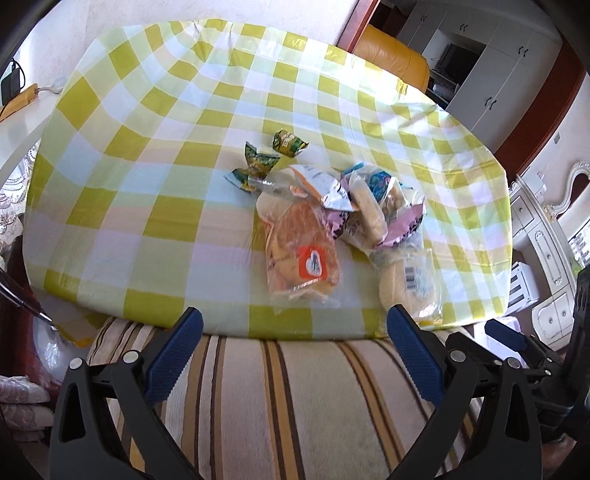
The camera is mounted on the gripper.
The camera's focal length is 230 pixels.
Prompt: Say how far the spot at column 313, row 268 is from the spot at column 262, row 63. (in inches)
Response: 20.1 inches or so.

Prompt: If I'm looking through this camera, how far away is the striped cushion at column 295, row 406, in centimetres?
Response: It's 11.6 centimetres away.

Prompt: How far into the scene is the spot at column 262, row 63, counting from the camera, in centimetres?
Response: About 40.2 centimetres.

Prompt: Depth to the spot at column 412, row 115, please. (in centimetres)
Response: Roughly 51.4 centimetres.

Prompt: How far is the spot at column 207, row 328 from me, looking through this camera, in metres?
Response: I'd estimate 0.170 metres.

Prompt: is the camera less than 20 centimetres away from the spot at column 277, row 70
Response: Nope.

